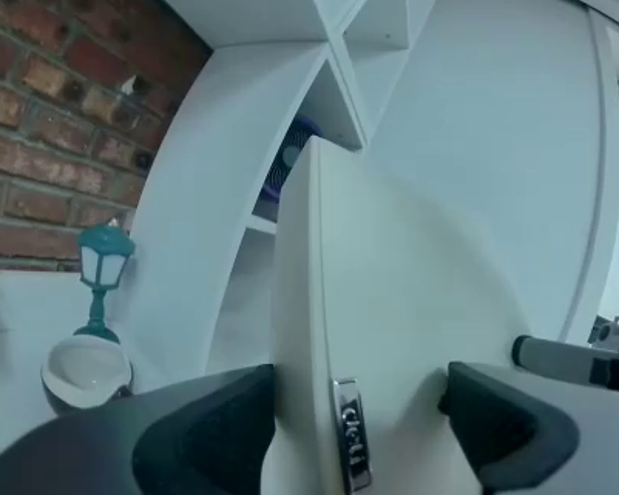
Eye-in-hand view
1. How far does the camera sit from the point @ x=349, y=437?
About 5.6 cm.
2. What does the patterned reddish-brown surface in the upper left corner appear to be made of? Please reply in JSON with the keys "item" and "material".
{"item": "reddish-brown patterned surface", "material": "brick, or a brick-look covering"}
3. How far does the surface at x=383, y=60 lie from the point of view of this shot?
About 49.0 cm.
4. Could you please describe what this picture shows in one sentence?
A gripper's dark fingers are on either side of a pale, box-like object with a shiny label, with white shelving, a small teal lantern ornament and a brick-patterned surface in the background.
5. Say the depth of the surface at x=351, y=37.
About 51.7 cm.
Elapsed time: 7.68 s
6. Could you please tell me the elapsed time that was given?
The elapsed time given is 7.68 s.
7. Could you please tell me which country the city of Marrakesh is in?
Morocco
